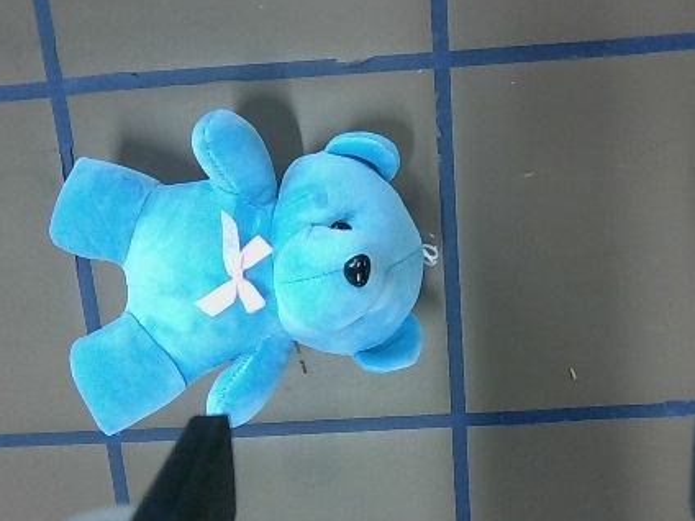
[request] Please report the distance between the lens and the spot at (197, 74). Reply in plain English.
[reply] Depth: 46.8 cm.
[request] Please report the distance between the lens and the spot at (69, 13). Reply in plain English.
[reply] Depth: 46.9 cm.
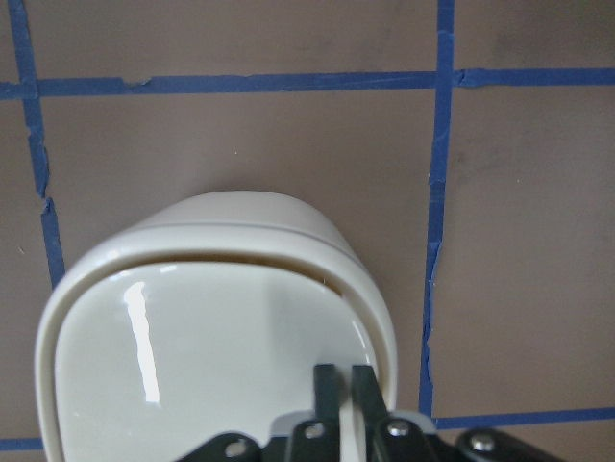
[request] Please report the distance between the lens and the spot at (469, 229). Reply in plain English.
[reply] Depth: 29.1 cm.
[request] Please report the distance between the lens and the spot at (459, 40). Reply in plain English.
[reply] Depth: 26.2 cm.
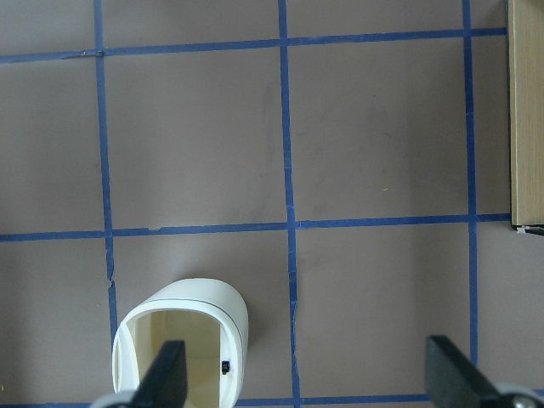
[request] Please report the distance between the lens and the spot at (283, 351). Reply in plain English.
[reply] Depth: 52.9 cm.
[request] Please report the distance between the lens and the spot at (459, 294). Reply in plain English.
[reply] Depth: 51.9 cm.
